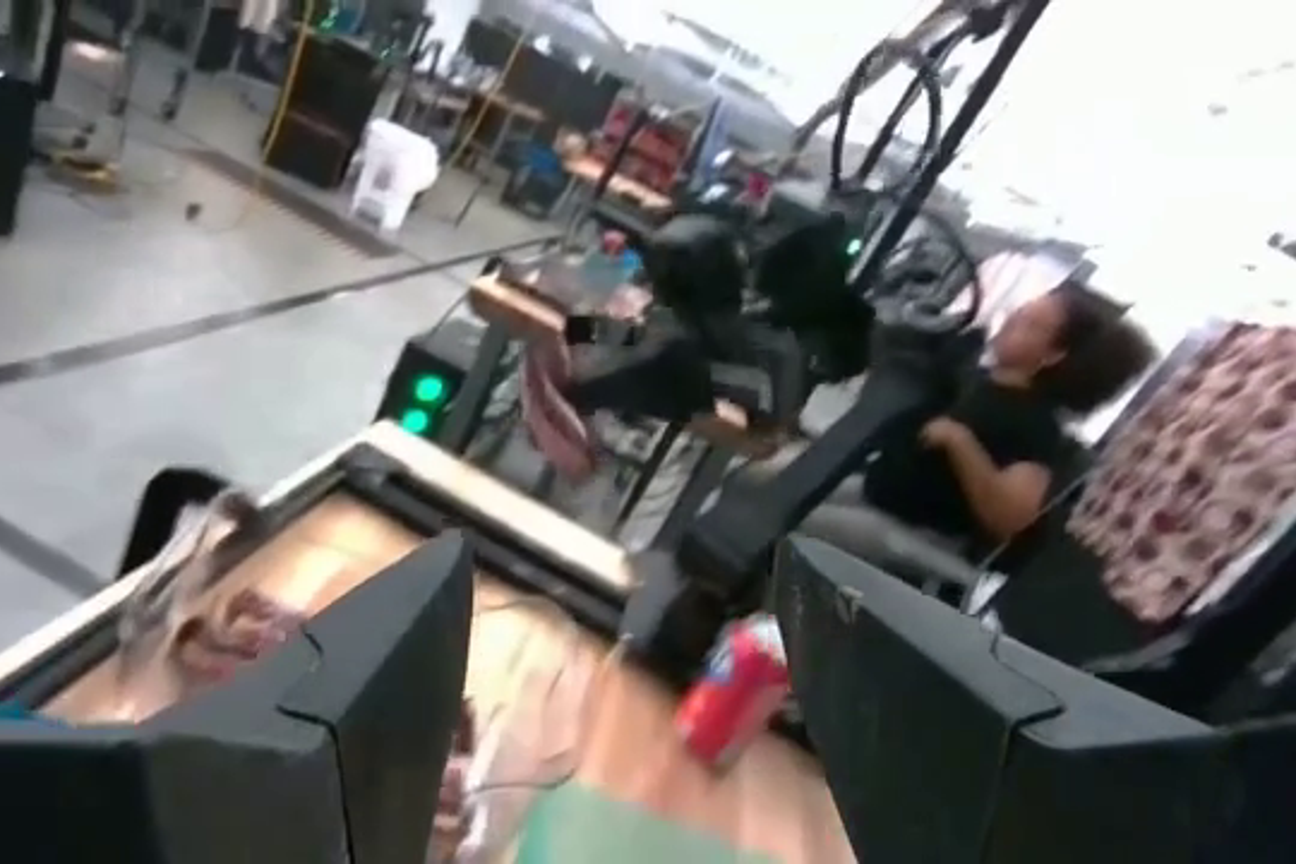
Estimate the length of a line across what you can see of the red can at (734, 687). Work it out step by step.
Actual span: about 6.1 cm
Edge pixels: (706, 670), (774, 711)
Apparent span = sqrt((774 - 706)^2 + (711 - 670)^2) = 79 px
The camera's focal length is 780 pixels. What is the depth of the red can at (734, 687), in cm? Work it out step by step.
Depth = focal length * actual span / apparent span = 780 * 6.1 / 79 = 60.2 cm
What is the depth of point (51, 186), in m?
3.473
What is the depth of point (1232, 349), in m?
3.035
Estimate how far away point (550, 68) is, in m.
4.907
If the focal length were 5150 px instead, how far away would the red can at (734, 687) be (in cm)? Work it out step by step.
Depth = focal length * actual span / apparent span = 5150 * 6.1 / 79 = 397.7 cm
